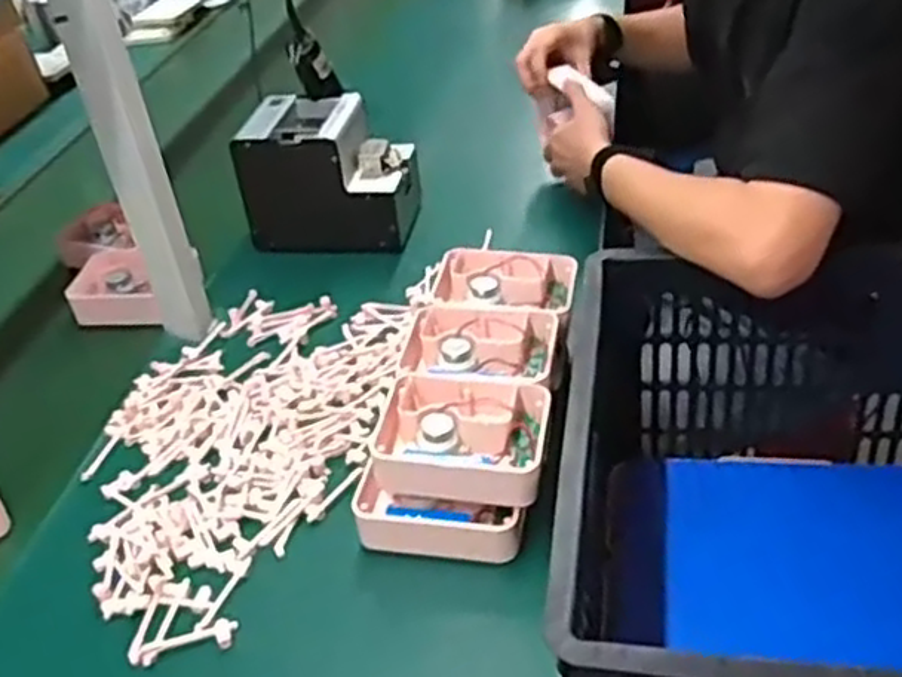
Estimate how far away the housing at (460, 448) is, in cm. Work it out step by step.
Edges: (371, 440), (546, 440)
True size ≈ 13.7 cm
Apparent size = 546 - 371 = 175 px
Focal length ≈ 940 px
Distance from the camera = focal length · true size / apparent size = 940 · 13.7 / 175 = 73.6 cm
